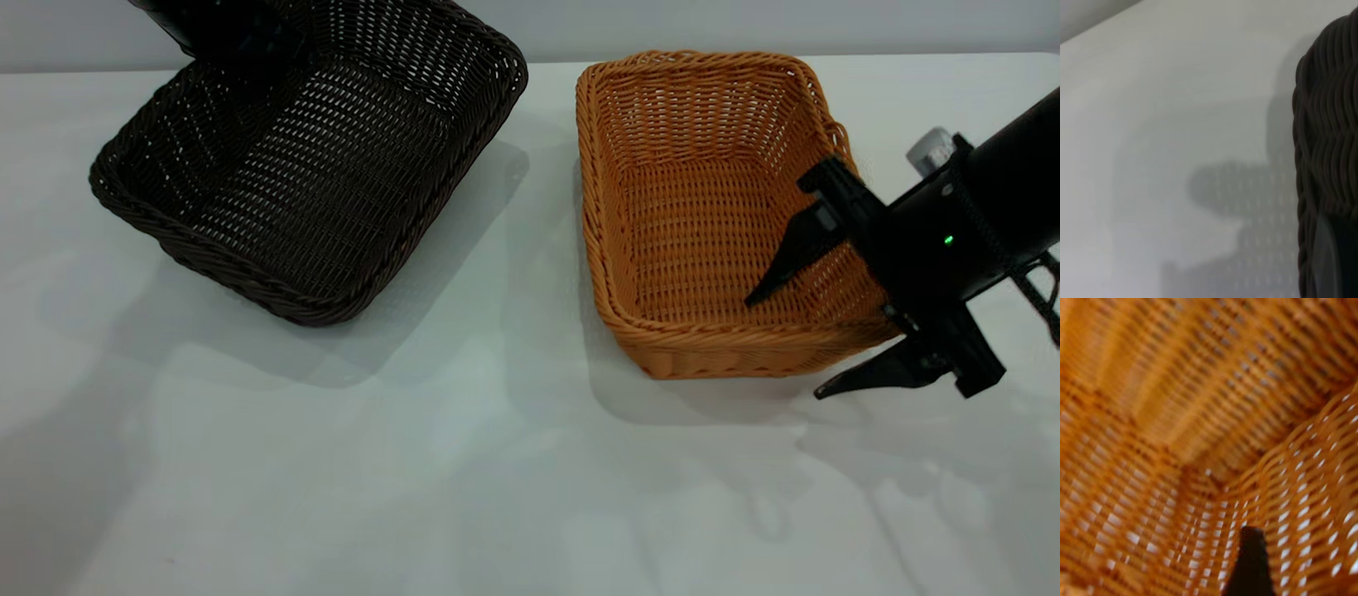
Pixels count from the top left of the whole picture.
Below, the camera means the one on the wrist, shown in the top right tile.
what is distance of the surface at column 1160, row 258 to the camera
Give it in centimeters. About 24.6 centimeters
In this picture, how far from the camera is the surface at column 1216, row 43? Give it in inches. About 10.6 inches
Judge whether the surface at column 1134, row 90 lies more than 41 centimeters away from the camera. No
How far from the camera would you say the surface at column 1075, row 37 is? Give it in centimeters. About 28.8 centimeters
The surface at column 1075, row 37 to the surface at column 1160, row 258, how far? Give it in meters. About 0.174 meters
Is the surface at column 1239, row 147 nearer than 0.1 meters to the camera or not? No
